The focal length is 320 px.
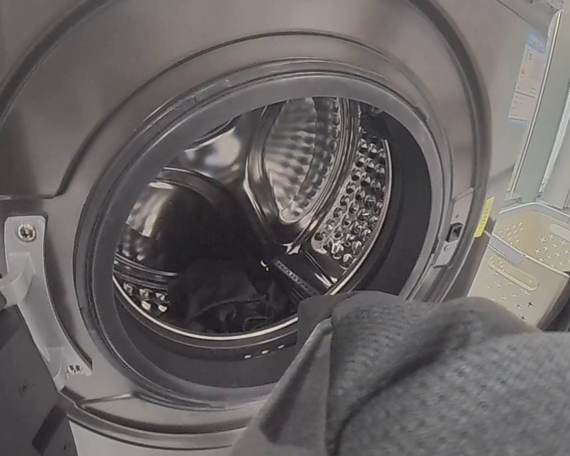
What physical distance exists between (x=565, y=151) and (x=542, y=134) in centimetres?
24.8

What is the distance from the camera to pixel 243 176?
1.706 ft

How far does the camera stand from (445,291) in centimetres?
39.2

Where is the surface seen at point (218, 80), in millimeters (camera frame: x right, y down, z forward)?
(-38, -77, 163)

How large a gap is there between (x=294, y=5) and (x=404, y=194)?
23.4cm

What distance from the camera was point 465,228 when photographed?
0.355 meters

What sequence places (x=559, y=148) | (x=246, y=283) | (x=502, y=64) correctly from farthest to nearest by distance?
(x=559, y=148), (x=246, y=283), (x=502, y=64)

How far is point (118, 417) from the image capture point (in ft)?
0.888

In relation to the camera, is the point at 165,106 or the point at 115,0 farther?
the point at 165,106

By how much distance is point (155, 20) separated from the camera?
134mm

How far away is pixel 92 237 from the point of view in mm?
179

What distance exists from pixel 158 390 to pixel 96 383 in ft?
0.170

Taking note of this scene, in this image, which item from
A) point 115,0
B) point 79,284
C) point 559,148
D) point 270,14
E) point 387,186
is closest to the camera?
point 115,0

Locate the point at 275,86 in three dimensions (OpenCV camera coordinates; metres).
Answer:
(-0.007, -0.079, 0.174)

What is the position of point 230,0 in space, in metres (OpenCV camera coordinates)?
(-0.033, -0.114, 0.142)

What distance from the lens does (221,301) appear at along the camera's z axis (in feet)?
1.440

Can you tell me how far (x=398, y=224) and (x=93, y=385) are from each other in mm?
327

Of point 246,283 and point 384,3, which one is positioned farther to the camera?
point 246,283

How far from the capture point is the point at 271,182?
555 millimetres

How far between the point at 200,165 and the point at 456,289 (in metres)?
0.407

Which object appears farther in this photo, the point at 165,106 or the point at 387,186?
the point at 387,186

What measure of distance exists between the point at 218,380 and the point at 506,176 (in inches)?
15.54

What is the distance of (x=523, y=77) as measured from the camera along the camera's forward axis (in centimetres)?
26.4
